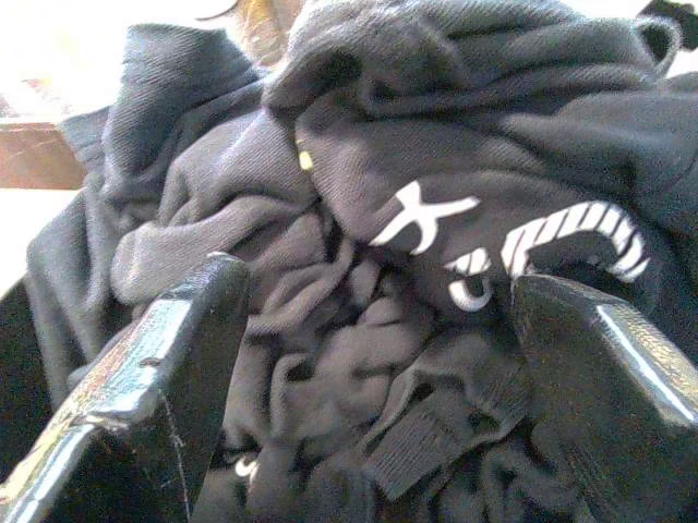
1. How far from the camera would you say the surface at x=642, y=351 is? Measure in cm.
About 6.6 centimeters from the camera.
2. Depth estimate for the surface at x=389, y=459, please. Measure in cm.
It's about 12.9 centimeters away.
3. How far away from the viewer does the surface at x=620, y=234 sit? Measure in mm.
Maybe 108 millimeters.
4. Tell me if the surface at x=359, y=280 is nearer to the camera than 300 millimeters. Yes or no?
Yes.
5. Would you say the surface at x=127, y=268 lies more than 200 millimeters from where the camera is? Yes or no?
No.
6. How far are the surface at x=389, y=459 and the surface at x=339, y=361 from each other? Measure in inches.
Just about 1.3 inches.
